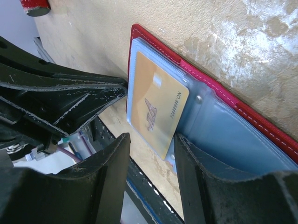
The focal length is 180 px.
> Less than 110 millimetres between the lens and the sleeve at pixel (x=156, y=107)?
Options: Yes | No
No
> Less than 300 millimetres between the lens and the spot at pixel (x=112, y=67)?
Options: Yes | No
Yes
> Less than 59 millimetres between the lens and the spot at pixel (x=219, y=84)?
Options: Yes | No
No
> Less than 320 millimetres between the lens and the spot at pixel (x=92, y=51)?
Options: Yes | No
Yes
